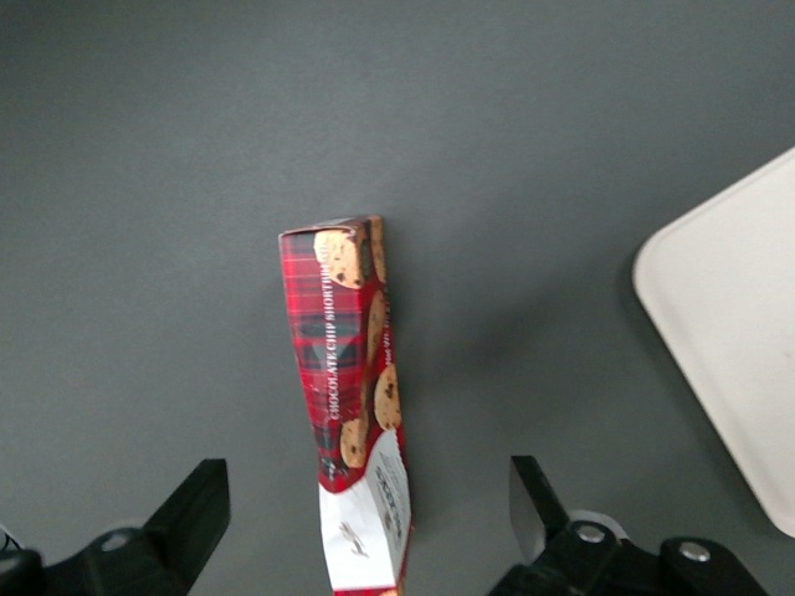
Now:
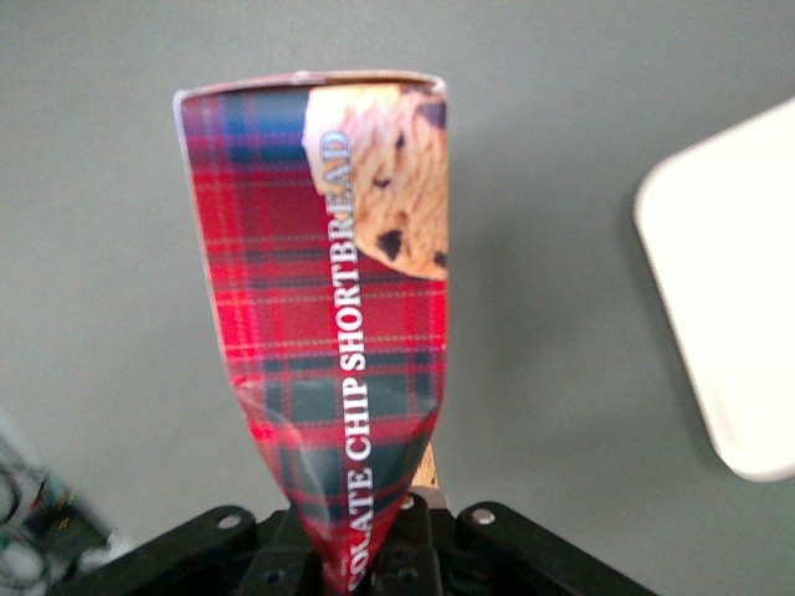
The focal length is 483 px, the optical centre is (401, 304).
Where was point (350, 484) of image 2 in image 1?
moved
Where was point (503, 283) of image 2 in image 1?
[518, 358]
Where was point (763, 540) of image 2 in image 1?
out of view
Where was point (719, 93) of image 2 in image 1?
[694, 170]
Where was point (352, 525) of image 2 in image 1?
moved
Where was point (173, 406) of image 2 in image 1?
hidden
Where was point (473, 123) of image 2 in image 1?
[472, 218]
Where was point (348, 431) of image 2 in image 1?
moved
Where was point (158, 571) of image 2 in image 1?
on the gripper
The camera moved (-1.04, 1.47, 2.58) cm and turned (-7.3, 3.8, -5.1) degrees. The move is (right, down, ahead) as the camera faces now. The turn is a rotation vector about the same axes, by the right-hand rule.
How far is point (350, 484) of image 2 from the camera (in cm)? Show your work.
Same point in image 1: it moved, so can't triangulate
Estimated depth ≈ 8.4 cm
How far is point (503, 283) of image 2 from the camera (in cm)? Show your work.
Same point in image 1: (518, 358)
Lens distortion: small
With the camera's turn undone = (518, 358) rotated by (7.3, -3.8, 5.1) degrees = (481, 305)
Disparity in x = 481 − 503 = -22 px
Pixels from centre = 481 − 401 = 80 px
Depth = (focal length × move right − pixels from centre × move ahead) ÷ disparity = (483 × (-1.04) − 80 × 2.58) ÷ (-22) = (-502.32 − 206.4) ÷ (-22) = -708.72 ÷ (-22) = 32.2 cm
